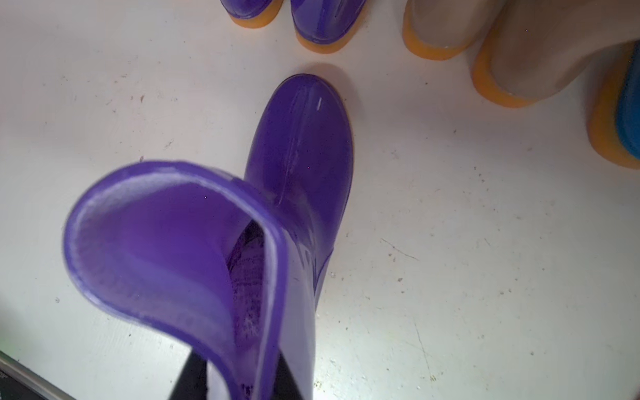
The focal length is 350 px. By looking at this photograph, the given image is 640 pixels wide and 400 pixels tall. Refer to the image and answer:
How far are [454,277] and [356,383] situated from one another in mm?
118

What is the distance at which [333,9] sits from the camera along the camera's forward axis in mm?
267

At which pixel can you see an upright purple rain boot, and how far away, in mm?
(300,140), 290 mm

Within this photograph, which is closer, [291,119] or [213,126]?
[291,119]

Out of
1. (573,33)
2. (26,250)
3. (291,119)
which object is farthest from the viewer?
(26,250)

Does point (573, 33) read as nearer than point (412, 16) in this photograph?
Yes

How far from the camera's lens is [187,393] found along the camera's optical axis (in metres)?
0.074

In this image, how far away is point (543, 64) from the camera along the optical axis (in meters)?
0.274

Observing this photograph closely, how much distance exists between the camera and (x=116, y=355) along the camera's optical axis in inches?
12.75

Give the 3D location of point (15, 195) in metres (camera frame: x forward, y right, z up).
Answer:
(0.329, -0.345, 0.002)

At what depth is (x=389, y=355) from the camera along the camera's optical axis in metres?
0.329

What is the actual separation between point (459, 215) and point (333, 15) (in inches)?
7.48

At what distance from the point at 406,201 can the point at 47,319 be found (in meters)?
0.378

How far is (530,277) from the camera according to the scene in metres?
0.333

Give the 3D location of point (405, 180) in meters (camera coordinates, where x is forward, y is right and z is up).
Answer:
(0.335, 0.071, 0.018)

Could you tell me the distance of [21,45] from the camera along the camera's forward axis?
33.7 centimetres

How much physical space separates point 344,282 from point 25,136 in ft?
1.250

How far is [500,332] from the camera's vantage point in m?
0.331
